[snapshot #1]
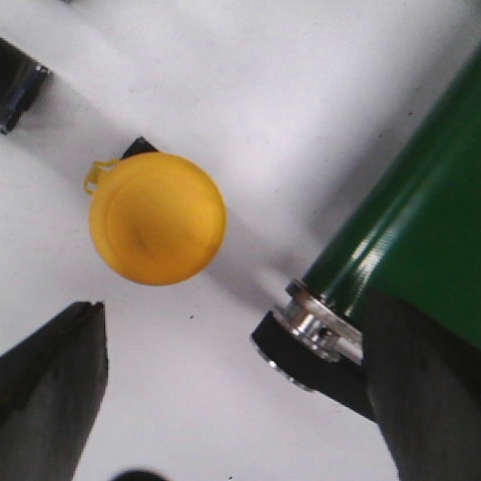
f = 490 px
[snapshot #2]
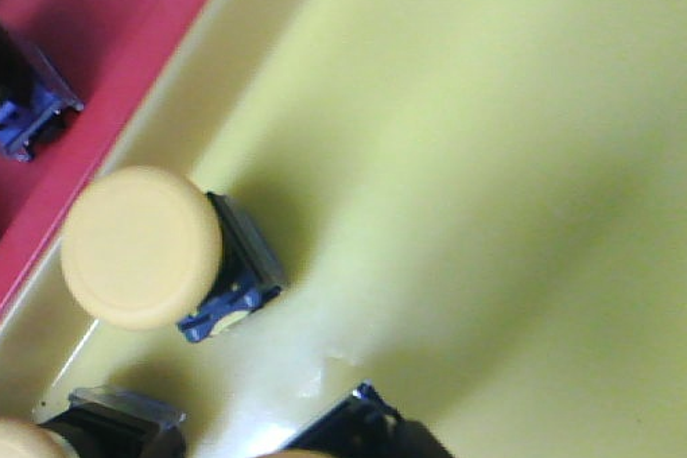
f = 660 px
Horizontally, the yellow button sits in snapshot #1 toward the left.
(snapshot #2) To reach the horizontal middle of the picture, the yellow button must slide right.
